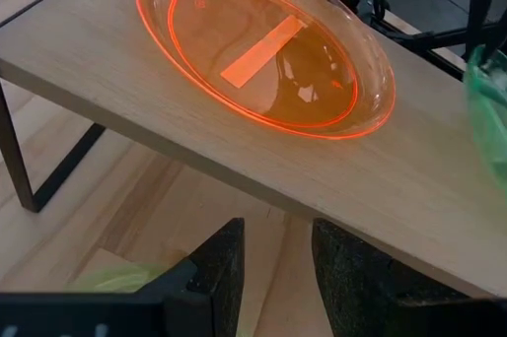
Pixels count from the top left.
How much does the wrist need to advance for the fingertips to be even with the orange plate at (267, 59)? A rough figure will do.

Close to 0.09 metres.

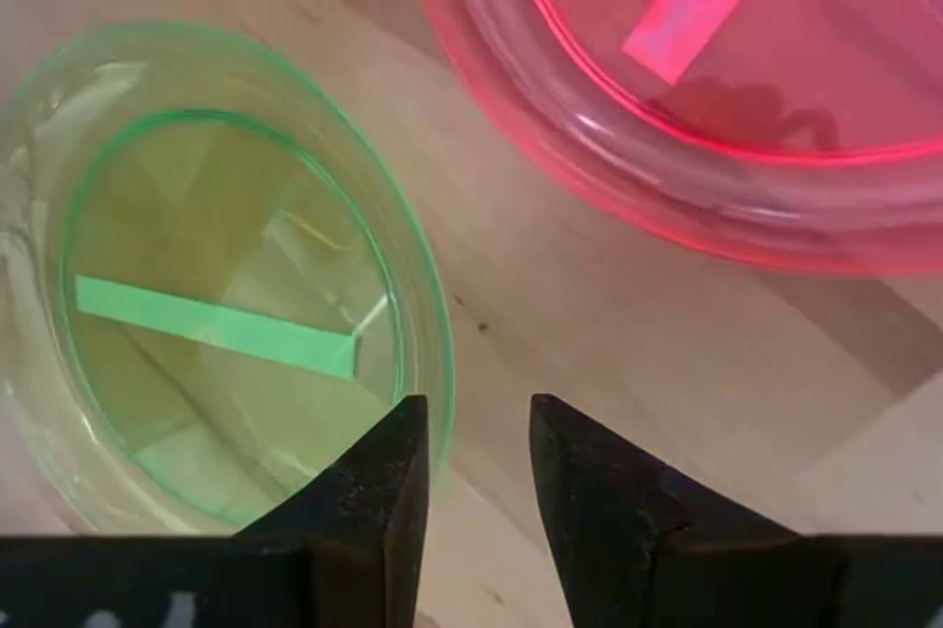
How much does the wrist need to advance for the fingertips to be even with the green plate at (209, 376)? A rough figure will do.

Close to 0.06 metres.

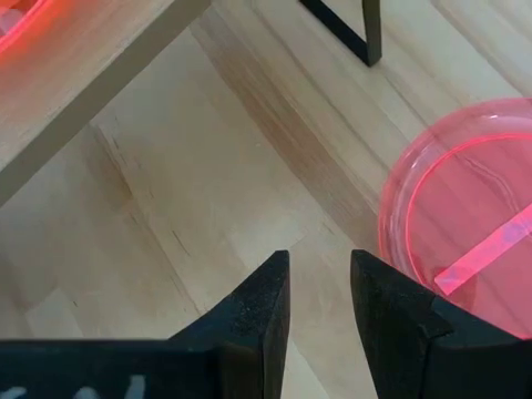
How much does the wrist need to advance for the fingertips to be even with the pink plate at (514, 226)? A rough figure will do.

Close to 0.10 metres.

